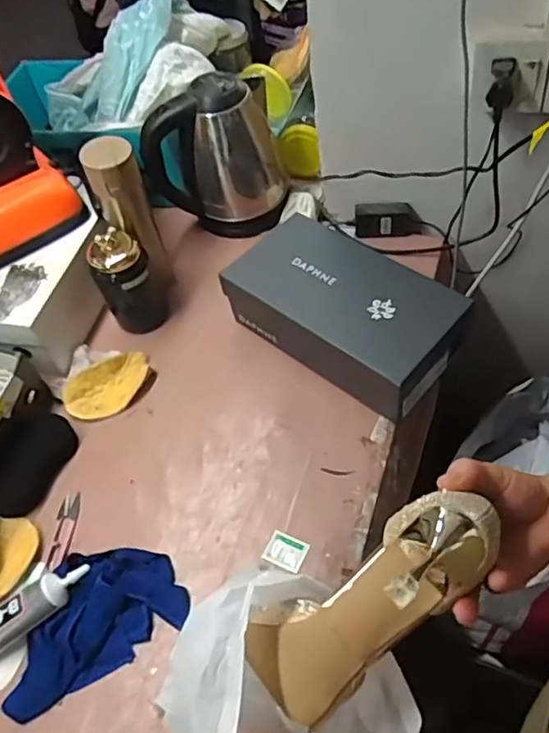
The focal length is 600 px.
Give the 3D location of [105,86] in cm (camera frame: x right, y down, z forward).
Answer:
(-25.5, -43.7, 94.9)

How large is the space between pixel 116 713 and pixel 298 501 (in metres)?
0.27

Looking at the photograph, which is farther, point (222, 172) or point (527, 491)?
point (222, 172)

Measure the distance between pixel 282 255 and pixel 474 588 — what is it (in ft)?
1.76

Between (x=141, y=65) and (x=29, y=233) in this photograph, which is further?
(x=141, y=65)

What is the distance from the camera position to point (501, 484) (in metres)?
0.40

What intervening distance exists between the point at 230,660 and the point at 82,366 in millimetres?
565

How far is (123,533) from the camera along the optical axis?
2.348ft

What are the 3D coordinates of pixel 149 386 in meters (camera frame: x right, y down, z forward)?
(-0.164, 0.025, 0.832)

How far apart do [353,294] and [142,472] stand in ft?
1.13

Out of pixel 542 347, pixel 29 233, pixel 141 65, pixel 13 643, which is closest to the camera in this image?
pixel 13 643

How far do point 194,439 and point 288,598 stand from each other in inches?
16.37

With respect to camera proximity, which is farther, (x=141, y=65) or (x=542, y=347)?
(x=542, y=347)

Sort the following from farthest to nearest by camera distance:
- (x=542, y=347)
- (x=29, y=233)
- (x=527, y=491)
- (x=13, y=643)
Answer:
(x=542, y=347) → (x=29, y=233) → (x=13, y=643) → (x=527, y=491)

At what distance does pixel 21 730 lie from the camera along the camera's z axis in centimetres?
61.6

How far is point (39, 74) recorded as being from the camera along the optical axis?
3.659 feet

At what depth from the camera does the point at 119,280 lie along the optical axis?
2.640ft

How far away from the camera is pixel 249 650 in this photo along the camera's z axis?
364 millimetres

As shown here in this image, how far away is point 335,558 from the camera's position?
2.146 ft

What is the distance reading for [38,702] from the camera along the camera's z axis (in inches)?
24.52

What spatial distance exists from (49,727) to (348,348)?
491 millimetres

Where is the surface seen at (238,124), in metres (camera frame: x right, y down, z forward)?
(-0.047, -0.357, 0.879)

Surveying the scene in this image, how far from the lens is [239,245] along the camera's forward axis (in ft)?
3.24
